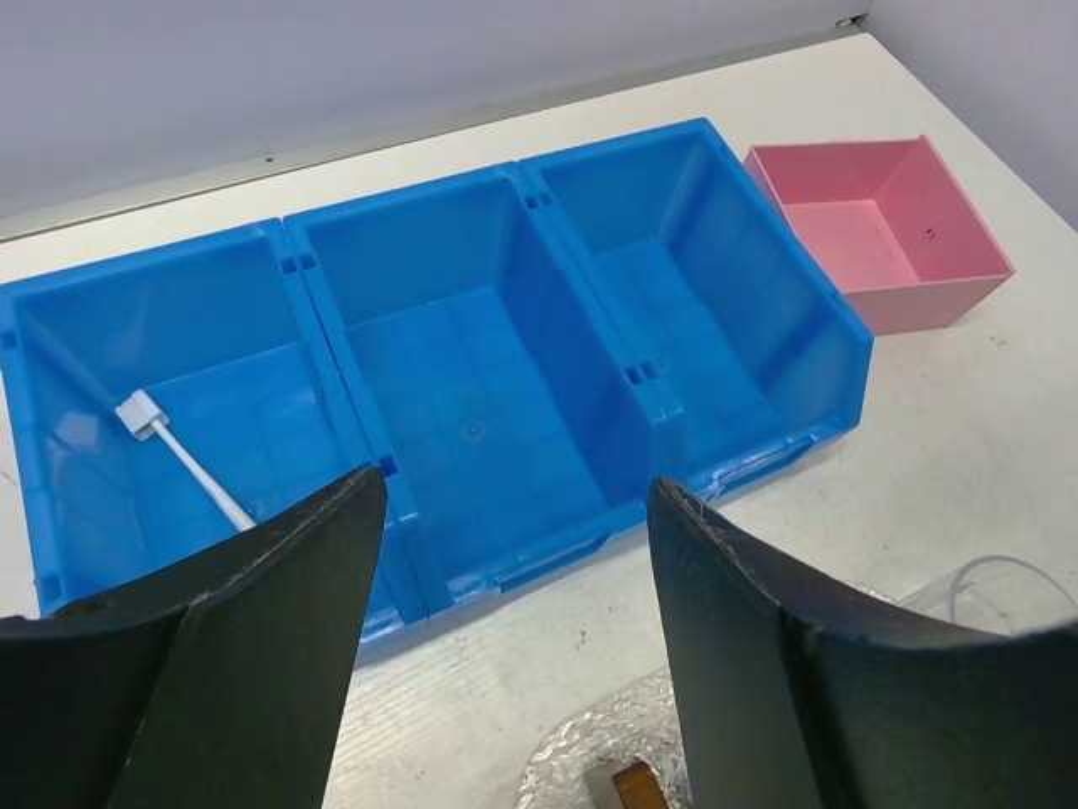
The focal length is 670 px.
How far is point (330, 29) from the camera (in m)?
0.511
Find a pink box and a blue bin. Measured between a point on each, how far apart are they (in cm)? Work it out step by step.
Pink box: pixel (885, 218), depth ≈ 60.6 cm
Blue bin: pixel (735, 324), depth ≈ 50.4 cm
Gap across the image ≈ 20.4 cm
Depth gap = 60.6 − 50.4 = 10.2 cm
Total distance = √(gap across the image² + depth gap²) = √(20.4² + 10.2²) = 22.8 cm
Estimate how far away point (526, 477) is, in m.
0.448
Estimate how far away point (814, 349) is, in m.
0.437
